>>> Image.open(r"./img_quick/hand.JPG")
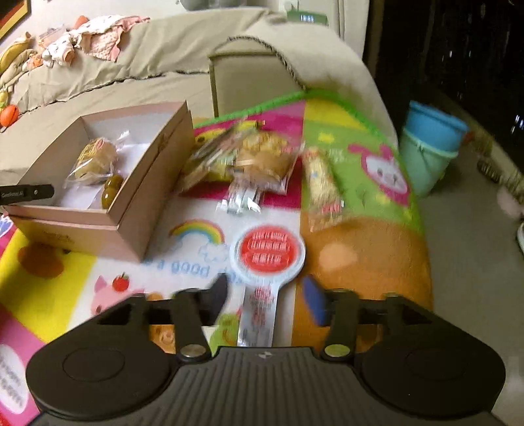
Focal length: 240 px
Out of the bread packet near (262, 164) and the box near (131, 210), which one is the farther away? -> The bread packet.
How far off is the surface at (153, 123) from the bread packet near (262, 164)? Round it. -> 0.18 m.
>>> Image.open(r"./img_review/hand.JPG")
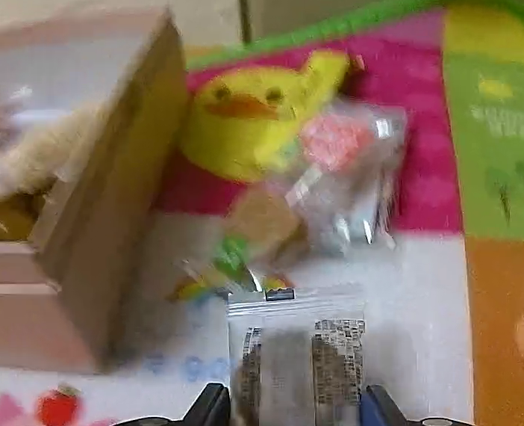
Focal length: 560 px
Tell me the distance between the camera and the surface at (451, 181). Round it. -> 0.28 m.
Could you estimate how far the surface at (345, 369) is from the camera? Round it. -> 0.13 m.
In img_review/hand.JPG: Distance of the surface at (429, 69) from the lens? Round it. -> 0.37 m.
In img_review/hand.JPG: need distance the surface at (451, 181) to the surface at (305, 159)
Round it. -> 0.08 m.
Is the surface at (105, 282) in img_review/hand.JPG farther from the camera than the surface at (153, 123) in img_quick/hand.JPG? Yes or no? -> No.
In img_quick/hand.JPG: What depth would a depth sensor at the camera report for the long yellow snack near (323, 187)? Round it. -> 0.24 m.
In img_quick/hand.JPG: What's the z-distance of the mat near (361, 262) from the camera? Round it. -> 0.21 m.
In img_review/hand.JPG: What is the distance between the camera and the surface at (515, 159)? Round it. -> 0.29 m.
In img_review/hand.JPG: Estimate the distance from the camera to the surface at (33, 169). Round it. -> 0.26 m.
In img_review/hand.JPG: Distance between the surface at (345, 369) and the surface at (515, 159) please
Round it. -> 0.21 m.
